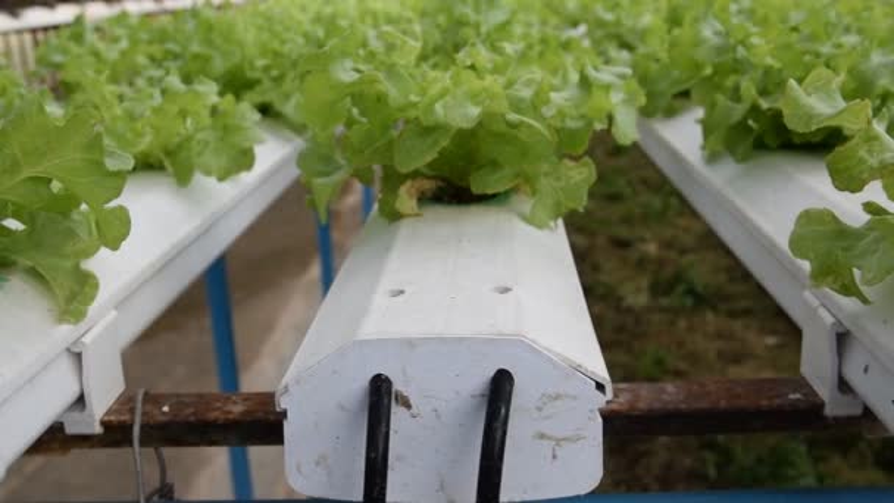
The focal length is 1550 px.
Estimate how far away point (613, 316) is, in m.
3.390
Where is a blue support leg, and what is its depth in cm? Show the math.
Pixel: (325, 255)
Edge pixels: (318, 216), (325, 294)
Apparent size = √((325 - 318)² + (294 - 216)²) = 78 px
Actual size ≈ 14.0 cm
Depth = focal length × actual size / apparent size = 1550 × 14.0 / 78 = 278.2 cm
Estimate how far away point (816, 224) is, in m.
1.104
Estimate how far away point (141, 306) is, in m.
1.238
